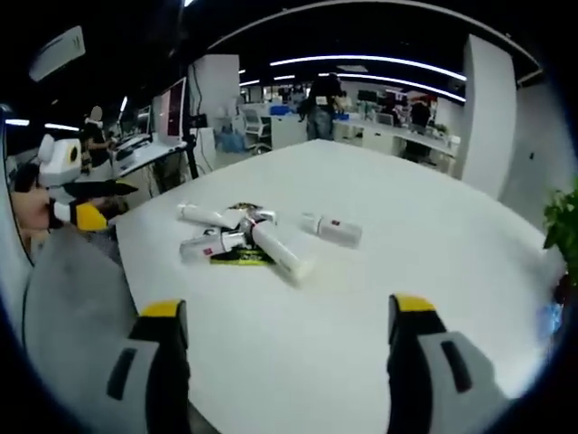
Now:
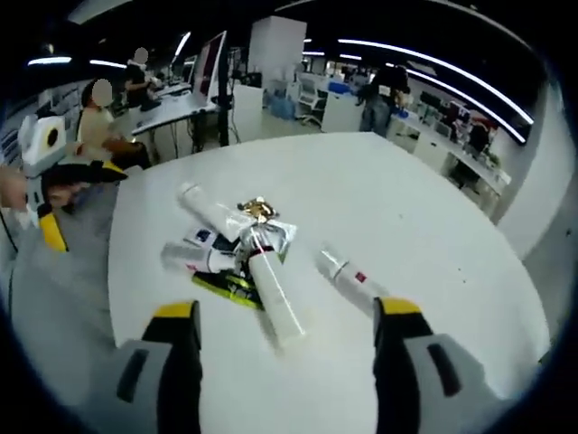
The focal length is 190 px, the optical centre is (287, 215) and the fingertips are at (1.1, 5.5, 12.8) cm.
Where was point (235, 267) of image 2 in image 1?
[243, 241]
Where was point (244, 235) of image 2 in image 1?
[242, 221]
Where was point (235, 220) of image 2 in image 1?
[231, 215]
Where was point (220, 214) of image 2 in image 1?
[217, 216]
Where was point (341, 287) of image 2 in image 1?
[325, 235]
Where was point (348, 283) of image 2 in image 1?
[328, 230]
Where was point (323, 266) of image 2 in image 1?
[306, 226]
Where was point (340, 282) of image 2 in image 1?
[323, 232]
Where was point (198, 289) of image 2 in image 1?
[215, 267]
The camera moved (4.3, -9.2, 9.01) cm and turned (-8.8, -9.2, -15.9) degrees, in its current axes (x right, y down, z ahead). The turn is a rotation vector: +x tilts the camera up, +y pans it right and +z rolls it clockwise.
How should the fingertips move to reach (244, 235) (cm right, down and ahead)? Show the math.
Same point in image 1: (242, 221)
Lens distortion: small
With the camera's turn undone = (242, 221) rotated by (8.8, 9.2, 15.9) degrees = (277, 184)
Shift in y = 184 - 235 = -51 px
Pixels from centre = 184 - 215 = -31 px
Depth = (focal length * move down - pixels from centre * move ahead) / shift = (190 * (-9.2) - (-31) * 9.01) / (-51) = (-1748 - (-279.31)) / (-51) = -1468.69 / (-51) = 28.8 cm
Right of the camera: about -6.7 cm
Down from the camera: about 3.1 cm
Offset = (right, down, depth) - fingertips = (-6.7, 3.1, 28.8) - (1.1, 5.5, 12.8) = (-7.8, -2.4, 16.0) cm
Between the fingers? no
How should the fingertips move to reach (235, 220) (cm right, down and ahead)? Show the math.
Same point in image 1: (231, 215)
Lens distortion: small
With the camera's turn undone = (231, 215) rotated by (8.8, 9.2, 15.9) degrees = (268, 175)
Shift in y = 175 - 220 = -45 px
Pixels from centre = 175 - 215 = -40 px
Depth = (focal length * move down - pixels from centre * move ahead) / shift = (190 * (-9.2) - (-40) * 9.01) / (-45) = (-1748 - (-360.4)) / (-45) = -1387.6 / (-45) = 30.8 cm
Right of the camera: about -8.7 cm
Down from the camera: about 0.7 cm
Offset = (right, down, depth) - fingertips = (-8.7, 0.7, 30.8) - (1.1, 5.5, 12.8) = (-9.8, -4.8, 18.0) cm
Between the fingers? no
